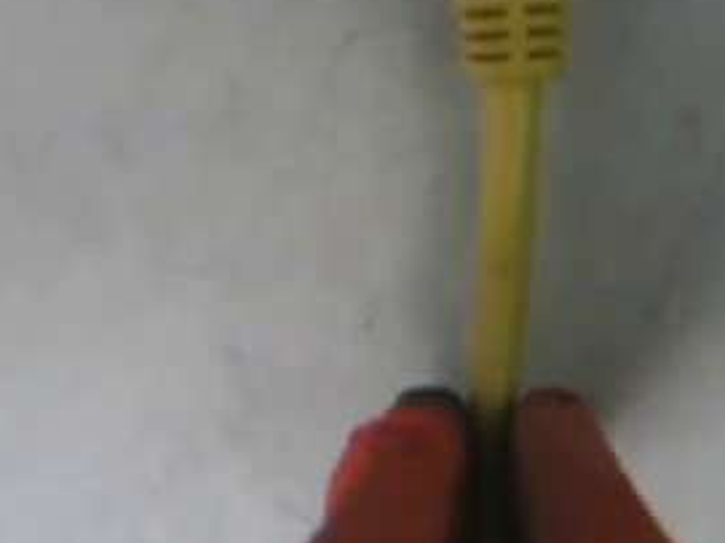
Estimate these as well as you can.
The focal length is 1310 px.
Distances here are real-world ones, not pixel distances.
**How much is the distance from the point at <710, 68> to the point at <282, 247>? Round it.**
2in or so.

**Give me the range from the camera to the point at <159, 207>. Round it.**
Its depth is about 5in.

**Not the pixel distance, the real one: how far is the point at <279, 247> from the point at <54, 423>? Round it.**
approx 1in

